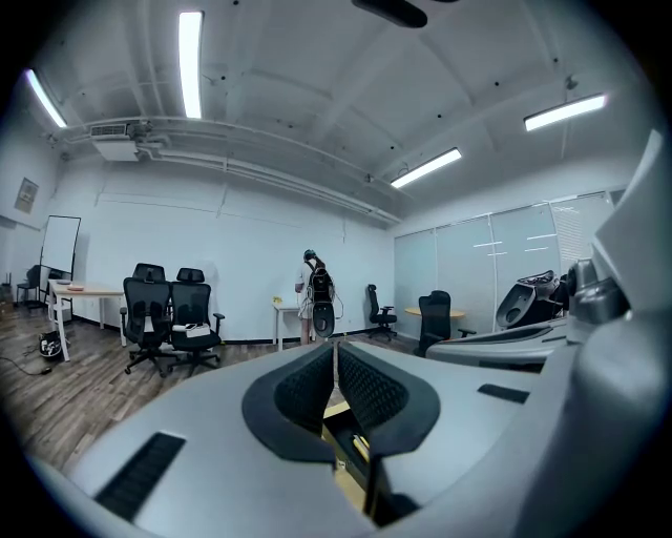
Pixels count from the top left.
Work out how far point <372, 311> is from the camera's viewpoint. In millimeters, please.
Somewhere near 3495 millimeters.
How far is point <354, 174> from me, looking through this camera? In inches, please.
Point <354, 174> sits about 120 inches away.
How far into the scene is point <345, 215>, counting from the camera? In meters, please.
The camera is 3.49 meters from point <345, 215>.
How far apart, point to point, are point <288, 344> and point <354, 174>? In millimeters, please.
About 3524 millimeters.
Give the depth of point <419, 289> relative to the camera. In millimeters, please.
3185 millimeters, roughly.
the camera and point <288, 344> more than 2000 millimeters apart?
Yep.
